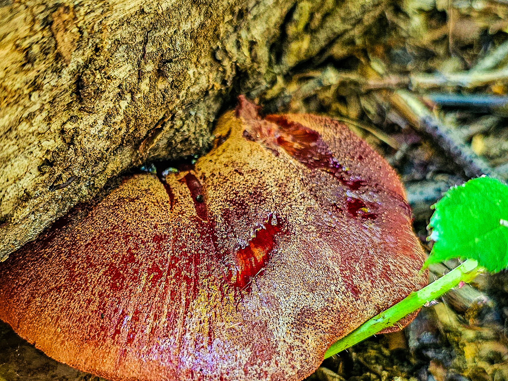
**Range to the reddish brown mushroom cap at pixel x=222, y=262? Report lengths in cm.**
21.8 cm.

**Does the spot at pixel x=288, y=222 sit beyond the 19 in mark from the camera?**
No.

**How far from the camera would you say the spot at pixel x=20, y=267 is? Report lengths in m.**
0.218 m.

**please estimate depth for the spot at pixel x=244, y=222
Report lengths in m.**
0.227 m.

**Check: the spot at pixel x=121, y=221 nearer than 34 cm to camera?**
Yes.

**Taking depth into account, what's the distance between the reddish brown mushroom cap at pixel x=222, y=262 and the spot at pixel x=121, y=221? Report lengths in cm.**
3.3 cm.

